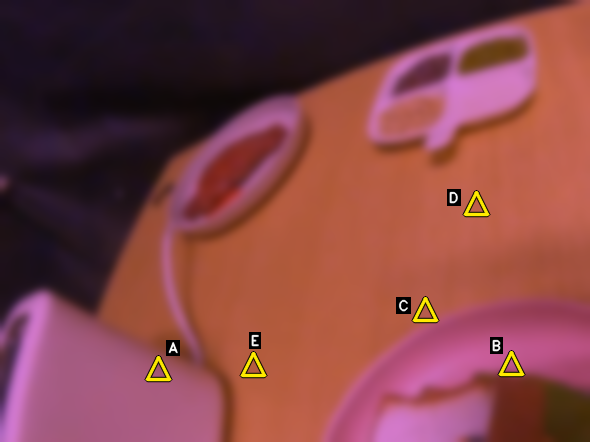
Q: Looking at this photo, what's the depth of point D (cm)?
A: It's 30.2 centimeters away.
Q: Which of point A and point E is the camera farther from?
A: That's point E.
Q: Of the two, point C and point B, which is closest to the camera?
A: Point B is closer.
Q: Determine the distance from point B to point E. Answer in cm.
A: Around 19.8 centimeters, point to point.
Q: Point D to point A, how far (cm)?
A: roughly 24.1 centimeters
